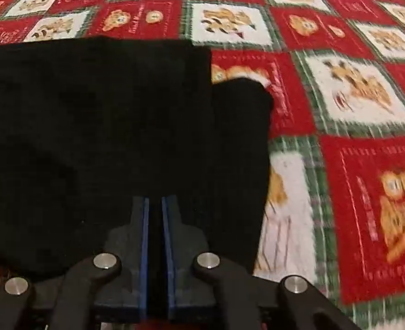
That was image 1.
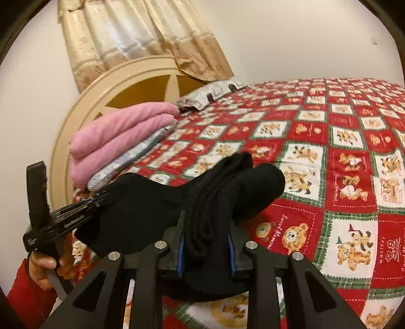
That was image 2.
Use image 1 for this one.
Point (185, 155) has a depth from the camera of 152 millimeters.
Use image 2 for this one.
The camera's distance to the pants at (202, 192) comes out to 116 millimeters.
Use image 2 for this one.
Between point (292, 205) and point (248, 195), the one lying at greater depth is point (292, 205).
